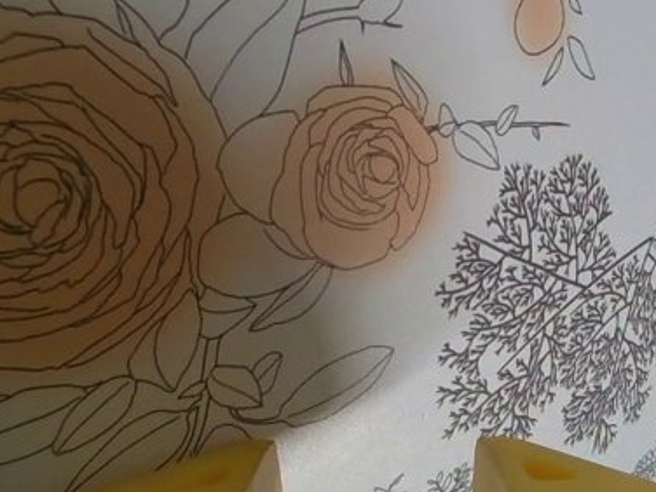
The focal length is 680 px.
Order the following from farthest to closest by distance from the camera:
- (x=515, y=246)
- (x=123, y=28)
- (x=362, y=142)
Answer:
1. (x=515, y=246)
2. (x=362, y=142)
3. (x=123, y=28)

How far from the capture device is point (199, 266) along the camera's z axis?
0.084 meters

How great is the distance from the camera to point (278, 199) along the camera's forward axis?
8.8cm

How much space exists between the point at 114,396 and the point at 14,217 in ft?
0.079

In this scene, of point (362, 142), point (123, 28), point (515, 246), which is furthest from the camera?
point (515, 246)

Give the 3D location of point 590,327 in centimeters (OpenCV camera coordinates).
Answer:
(5.3, 1.6, 13.5)

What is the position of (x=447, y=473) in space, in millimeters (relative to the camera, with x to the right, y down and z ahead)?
(21, 40, 119)

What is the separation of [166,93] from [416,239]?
0.044 metres

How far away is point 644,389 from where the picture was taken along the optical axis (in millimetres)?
153

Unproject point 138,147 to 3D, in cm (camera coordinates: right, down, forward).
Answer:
(-2.1, -1.1, 7.7)

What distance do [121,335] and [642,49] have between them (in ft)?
0.352

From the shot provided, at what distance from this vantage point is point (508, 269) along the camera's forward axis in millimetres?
117

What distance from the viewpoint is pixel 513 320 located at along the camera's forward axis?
0.120 meters

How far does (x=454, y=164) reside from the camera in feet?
0.342

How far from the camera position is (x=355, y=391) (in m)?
0.103

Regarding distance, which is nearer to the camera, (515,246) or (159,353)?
(159,353)

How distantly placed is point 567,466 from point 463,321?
0.120 ft

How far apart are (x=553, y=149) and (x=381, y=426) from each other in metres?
0.056

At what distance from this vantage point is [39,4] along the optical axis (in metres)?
0.068

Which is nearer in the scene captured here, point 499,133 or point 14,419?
point 14,419

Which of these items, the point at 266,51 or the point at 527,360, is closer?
the point at 266,51

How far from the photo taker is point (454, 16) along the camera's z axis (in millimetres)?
98
